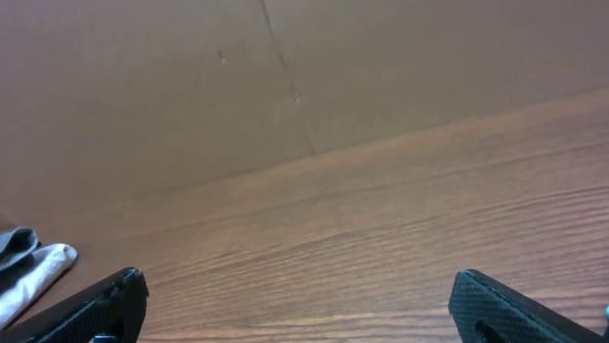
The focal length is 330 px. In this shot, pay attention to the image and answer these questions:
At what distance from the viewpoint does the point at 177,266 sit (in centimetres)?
45.8

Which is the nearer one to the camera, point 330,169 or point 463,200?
point 463,200

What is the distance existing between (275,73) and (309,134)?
0.13 metres

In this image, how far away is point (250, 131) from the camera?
629 mm

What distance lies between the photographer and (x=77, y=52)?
1.912ft

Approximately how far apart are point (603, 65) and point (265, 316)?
0.62 m

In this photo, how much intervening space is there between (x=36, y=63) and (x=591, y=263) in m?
0.86

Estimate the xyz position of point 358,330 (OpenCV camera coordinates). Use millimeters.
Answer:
(47, 139, 289)

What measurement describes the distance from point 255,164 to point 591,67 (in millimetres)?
589

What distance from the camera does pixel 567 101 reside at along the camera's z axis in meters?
0.52

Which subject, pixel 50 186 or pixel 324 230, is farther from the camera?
pixel 50 186

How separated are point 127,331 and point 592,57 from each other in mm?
685

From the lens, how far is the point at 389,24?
1.686 ft

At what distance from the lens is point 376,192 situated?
466 mm

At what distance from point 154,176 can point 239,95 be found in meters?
0.28

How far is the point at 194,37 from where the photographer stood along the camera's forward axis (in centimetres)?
55.2

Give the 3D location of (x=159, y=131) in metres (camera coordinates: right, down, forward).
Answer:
(-0.290, -0.081, 0.648)

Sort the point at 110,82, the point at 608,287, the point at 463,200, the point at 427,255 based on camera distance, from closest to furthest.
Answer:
the point at 608,287, the point at 427,255, the point at 463,200, the point at 110,82

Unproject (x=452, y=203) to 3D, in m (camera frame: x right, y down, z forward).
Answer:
(0.178, 0.039, 0.396)

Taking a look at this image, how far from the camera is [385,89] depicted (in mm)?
565

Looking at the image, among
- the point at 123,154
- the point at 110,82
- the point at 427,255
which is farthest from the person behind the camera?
the point at 123,154

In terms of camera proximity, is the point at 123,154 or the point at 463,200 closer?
the point at 463,200

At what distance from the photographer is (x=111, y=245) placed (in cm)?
57.9
